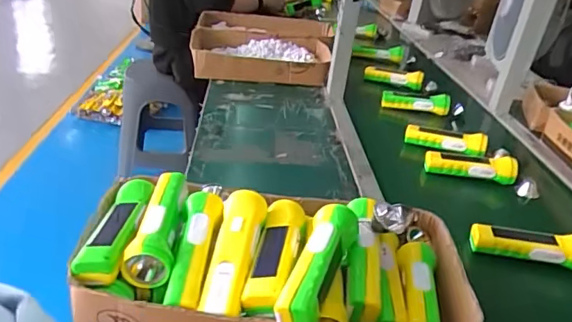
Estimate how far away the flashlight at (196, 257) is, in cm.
54.8
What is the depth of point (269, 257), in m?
0.524
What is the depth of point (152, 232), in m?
0.546
